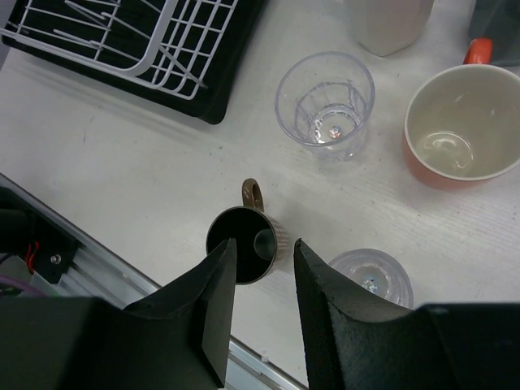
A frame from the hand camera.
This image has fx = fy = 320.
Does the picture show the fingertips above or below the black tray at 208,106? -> below
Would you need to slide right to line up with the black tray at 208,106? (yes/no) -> no
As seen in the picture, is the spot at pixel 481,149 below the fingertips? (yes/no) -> no
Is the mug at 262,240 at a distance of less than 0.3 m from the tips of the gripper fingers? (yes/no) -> yes
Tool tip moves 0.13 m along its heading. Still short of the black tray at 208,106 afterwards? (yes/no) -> yes
